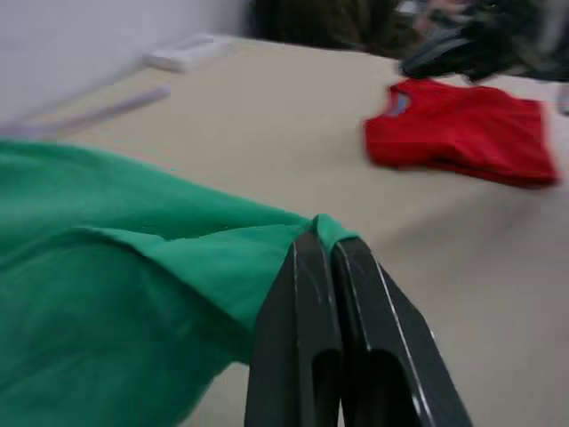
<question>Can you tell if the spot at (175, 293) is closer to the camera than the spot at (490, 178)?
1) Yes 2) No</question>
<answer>1</answer>
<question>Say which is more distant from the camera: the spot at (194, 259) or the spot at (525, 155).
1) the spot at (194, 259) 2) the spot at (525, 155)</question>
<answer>2</answer>
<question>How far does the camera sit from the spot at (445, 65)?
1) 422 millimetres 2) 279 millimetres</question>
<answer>2</answer>
